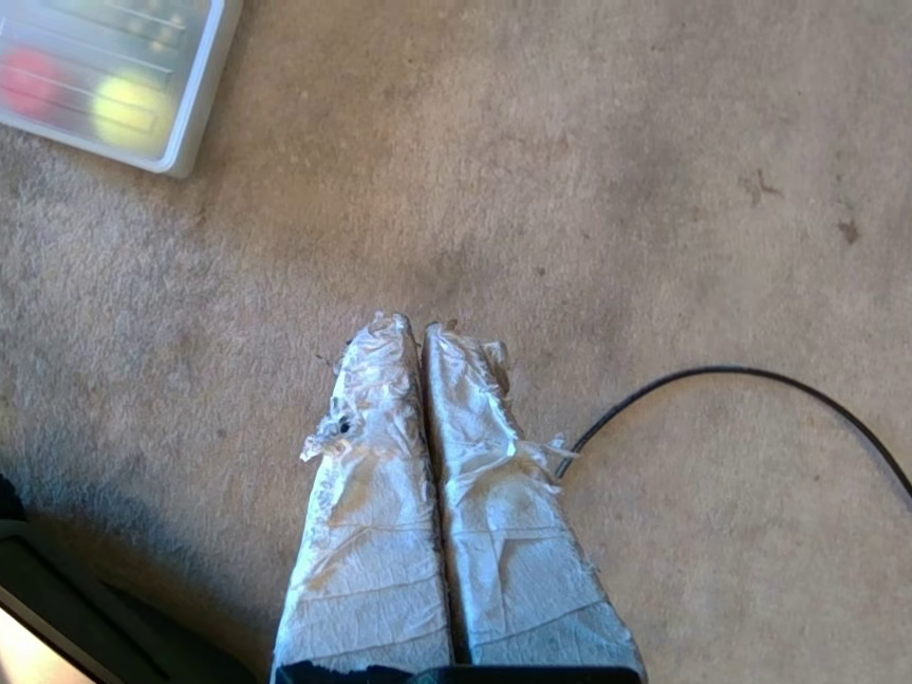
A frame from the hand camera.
<question>What distance separates the yellow-green ball at pixel (132, 107) from the camera?</question>
<answer>In this image, the depth of the yellow-green ball at pixel (132, 107) is roughly 50.4 cm.</answer>
<question>How wide should I open the fingers to get around the yellow-green ball at pixel (132, 107)?</question>
<answer>To fit around the yellow-green ball at pixel (132, 107), the fingers should spread 6.1 cm.</answer>
